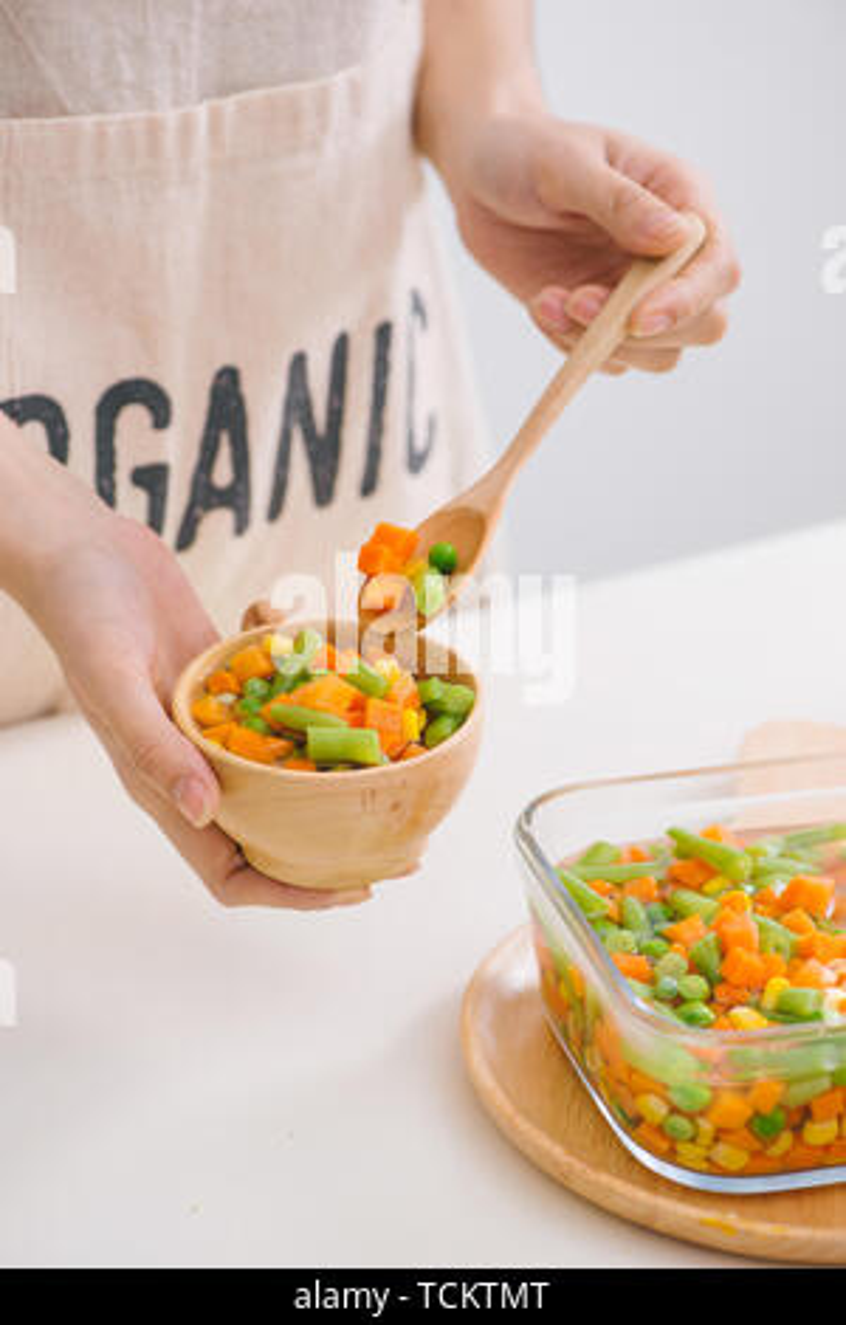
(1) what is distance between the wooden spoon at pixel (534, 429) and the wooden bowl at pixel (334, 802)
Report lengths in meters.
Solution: roughly 0.183 m
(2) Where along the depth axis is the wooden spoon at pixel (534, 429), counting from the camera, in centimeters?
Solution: roughly 83.5 cm
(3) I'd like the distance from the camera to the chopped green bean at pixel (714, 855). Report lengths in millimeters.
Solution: roughly 777 mm
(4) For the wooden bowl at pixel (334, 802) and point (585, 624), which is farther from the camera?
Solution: point (585, 624)
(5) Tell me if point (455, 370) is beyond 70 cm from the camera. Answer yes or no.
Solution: yes
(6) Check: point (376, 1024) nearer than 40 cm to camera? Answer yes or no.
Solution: no
